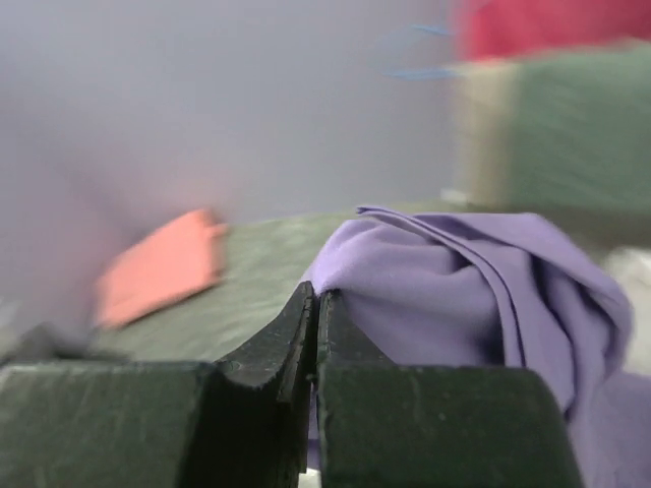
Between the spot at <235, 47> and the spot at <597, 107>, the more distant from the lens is the spot at <235, 47>.
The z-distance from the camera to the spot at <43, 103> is 31 inches.
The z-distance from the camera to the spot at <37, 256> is 32 inches.
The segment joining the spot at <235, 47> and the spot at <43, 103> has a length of 18 inches.
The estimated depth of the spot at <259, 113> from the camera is 28 inches.
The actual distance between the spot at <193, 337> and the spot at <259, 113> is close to 17 inches.
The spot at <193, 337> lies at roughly 30 inches from the camera.
